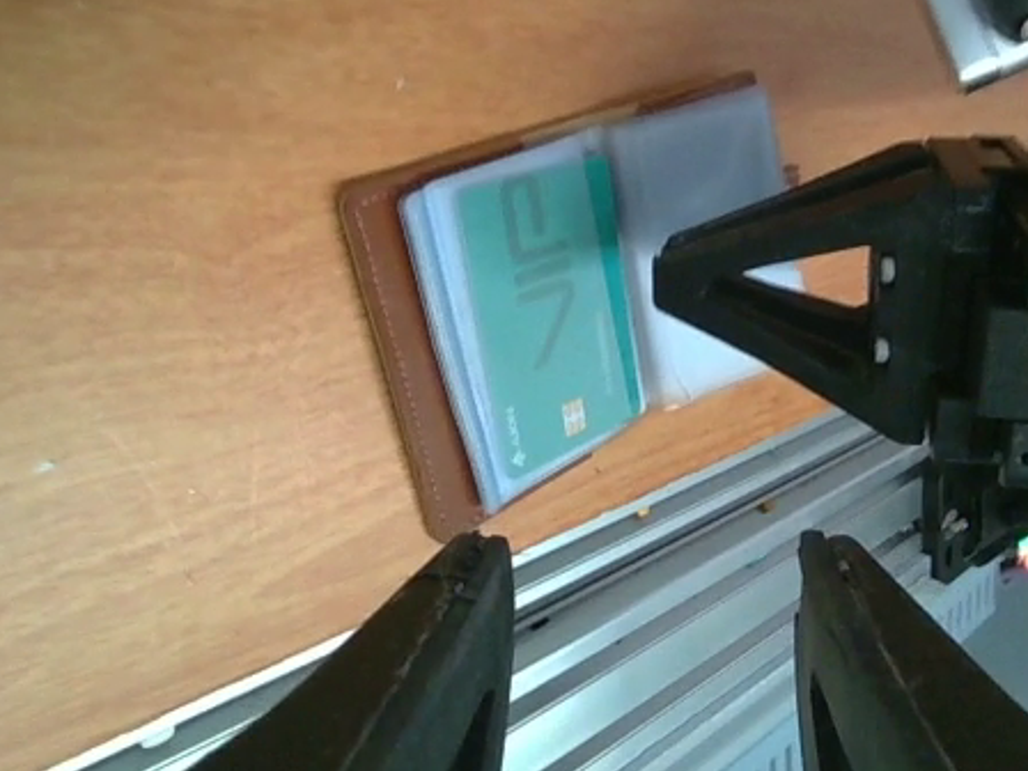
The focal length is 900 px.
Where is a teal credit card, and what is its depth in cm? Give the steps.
Position in the image: (542, 235)
Opposite edges: (530, 173), (575, 452)
Span in pixels = sqrt((575 - 530)**2 + (452 - 173)**2) = 283 px
Physical span ~ 8.6 cm
Distance = focal length * physical span / span in pixels = 900 * 8.6 / 283 = 27.3 cm
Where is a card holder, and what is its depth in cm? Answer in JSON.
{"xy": [368, 200], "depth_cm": 22.4}
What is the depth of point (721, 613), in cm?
34.8
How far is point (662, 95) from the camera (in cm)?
29.7
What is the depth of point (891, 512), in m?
0.433
